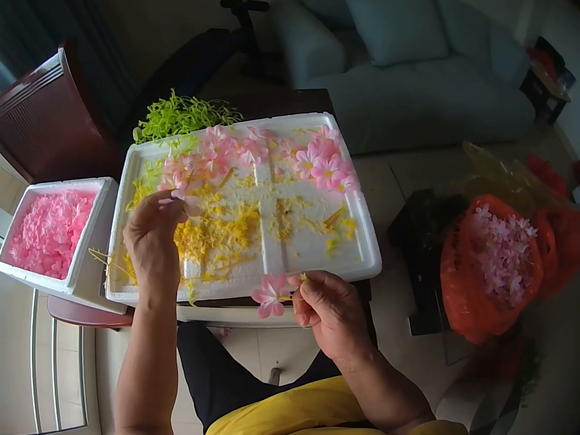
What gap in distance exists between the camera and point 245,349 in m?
0.973

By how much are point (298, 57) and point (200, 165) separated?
1018mm

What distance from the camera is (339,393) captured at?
0.394 metres

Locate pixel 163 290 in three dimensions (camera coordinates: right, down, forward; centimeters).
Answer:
(-13.0, 7.8, 24.8)

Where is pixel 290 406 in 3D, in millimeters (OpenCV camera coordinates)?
(19, 304, 353)

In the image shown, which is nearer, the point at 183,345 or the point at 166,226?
the point at 166,226

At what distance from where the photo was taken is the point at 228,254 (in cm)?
36.2

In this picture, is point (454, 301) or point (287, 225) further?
point (454, 301)

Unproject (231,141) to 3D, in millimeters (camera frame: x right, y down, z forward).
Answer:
(-94, -128, 424)

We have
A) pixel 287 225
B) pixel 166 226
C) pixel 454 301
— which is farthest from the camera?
pixel 454 301

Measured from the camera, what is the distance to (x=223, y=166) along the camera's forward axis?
42.6 cm

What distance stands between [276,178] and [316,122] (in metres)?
0.146

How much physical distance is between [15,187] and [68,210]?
6.597 ft

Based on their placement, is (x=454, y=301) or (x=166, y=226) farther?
(x=454, y=301)

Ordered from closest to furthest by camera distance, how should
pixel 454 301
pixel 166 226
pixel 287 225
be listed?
pixel 166 226
pixel 287 225
pixel 454 301

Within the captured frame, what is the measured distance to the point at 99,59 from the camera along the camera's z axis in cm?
84.8

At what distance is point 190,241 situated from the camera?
1.197 ft

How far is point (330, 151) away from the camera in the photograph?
42.0cm

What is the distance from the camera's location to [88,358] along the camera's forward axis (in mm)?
807

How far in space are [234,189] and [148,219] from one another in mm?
174

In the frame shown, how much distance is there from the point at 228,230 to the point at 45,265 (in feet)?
1.829

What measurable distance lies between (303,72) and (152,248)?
1183 mm

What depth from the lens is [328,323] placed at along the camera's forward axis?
0.849 ft
